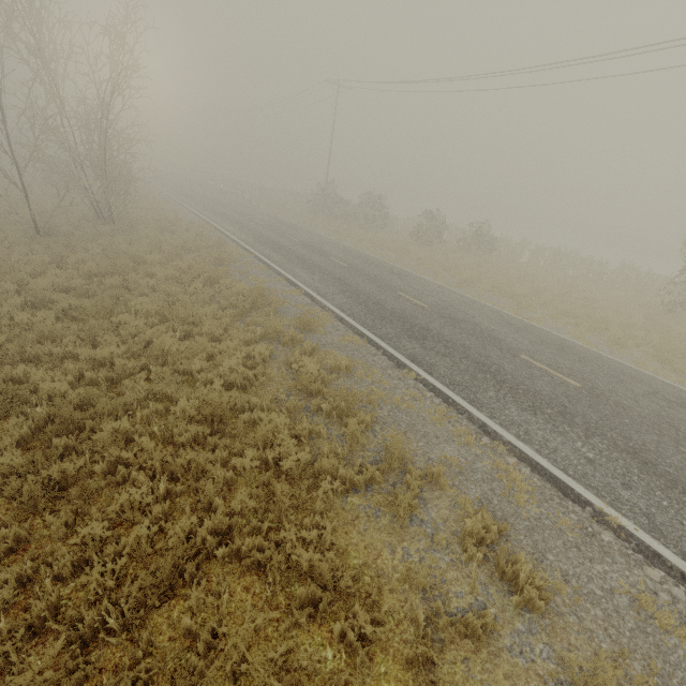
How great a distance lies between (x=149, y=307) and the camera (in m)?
9.98

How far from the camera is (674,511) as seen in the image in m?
5.73

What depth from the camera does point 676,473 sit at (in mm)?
6531

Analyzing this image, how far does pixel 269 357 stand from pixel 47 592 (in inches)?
234

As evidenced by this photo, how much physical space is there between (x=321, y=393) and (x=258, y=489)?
2760 millimetres

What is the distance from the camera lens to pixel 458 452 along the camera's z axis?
668 cm

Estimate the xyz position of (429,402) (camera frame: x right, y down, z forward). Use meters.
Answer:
(2.03, 1.40, 8.06)

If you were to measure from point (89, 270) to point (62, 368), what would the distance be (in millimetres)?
6969

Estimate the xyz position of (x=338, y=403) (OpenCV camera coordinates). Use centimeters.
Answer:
(-10, 126, 712)

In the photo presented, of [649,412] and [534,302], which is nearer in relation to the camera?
[649,412]

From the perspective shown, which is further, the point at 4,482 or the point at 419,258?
the point at 419,258

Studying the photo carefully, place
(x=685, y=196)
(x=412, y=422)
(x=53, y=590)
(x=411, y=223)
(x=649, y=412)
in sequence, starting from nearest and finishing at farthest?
(x=53, y=590) < (x=412, y=422) < (x=649, y=412) < (x=411, y=223) < (x=685, y=196)

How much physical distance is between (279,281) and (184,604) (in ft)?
41.0

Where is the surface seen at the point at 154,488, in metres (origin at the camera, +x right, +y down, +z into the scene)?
(-2.88, 2.22, 5.25)

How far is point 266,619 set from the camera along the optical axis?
12.3 ft

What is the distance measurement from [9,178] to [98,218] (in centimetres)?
525

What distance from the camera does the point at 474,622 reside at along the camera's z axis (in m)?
3.93

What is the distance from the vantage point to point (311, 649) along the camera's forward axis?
151 inches

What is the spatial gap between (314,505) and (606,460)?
18.9ft

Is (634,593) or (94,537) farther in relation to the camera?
(634,593)

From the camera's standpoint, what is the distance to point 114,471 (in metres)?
5.52

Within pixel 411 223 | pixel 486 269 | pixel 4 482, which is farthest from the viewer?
pixel 411 223
